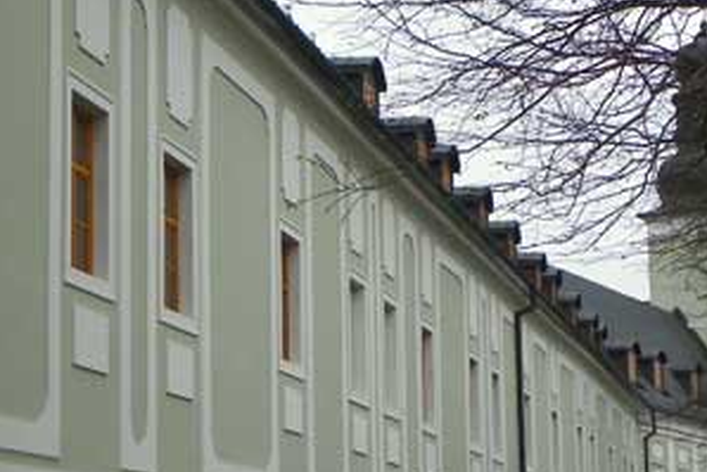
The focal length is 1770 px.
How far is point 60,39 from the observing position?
597 inches

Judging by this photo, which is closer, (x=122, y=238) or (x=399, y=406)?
(x=122, y=238)

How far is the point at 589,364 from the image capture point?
47869mm

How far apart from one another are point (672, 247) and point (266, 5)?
28.9ft

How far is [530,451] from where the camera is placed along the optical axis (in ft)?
127

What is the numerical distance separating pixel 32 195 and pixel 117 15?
271 cm

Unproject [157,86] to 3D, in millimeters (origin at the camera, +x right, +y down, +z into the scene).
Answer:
(-1911, -1457, 17366)

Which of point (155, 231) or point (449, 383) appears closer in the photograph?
point (155, 231)

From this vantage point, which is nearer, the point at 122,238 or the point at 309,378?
the point at 122,238

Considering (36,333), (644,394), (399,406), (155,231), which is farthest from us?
(644,394)

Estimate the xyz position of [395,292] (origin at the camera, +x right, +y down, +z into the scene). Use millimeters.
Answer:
(638, 876, 27250)

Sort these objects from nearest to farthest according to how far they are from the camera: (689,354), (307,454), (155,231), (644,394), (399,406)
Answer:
(155,231) → (307,454) → (399,406) → (644,394) → (689,354)

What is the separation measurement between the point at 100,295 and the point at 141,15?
3096mm

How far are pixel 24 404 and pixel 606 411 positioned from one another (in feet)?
128

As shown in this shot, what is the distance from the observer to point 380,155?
26.0m

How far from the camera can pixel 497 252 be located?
3447 centimetres

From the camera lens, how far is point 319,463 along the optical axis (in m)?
22.2

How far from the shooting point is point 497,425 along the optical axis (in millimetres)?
34916

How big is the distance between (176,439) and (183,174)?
9.23ft

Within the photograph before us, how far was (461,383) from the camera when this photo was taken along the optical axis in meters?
31.6

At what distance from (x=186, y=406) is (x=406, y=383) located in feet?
33.5

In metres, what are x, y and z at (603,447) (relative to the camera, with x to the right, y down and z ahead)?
(7.13, 6.02, 50.43)

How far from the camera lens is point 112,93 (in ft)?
53.2
